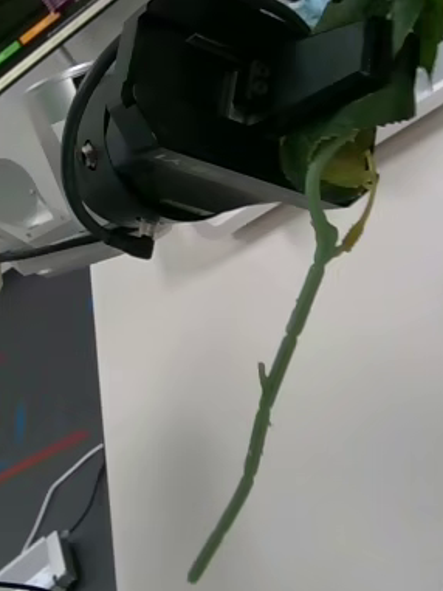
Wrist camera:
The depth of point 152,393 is 63 cm.
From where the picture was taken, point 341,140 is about 20 cm away.
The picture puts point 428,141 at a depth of 68 cm.
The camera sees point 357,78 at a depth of 18 cm.
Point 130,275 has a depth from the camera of 81 cm.
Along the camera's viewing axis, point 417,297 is 55 cm out.
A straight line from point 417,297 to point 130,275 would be 39 cm long.
